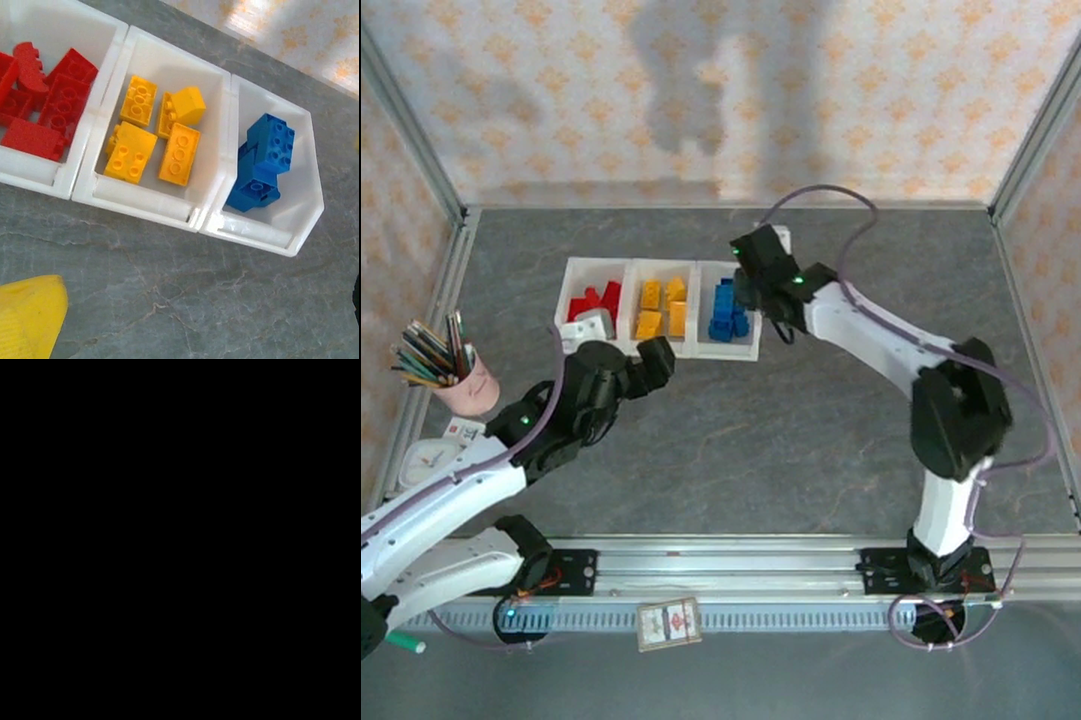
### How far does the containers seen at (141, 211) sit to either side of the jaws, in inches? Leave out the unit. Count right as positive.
-2.4

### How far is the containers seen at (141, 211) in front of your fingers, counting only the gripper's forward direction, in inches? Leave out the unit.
6.2

